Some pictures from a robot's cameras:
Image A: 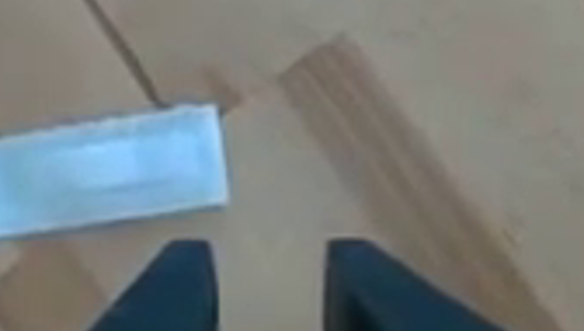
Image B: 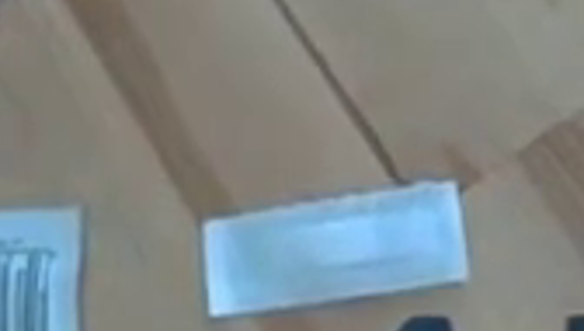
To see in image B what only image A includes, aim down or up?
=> Down.
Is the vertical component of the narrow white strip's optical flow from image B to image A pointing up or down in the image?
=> Up.
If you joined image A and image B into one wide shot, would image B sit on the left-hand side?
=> Yes.
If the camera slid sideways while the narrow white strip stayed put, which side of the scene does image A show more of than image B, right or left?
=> Right.
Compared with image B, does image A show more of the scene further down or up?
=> Down.
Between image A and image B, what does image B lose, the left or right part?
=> Right.
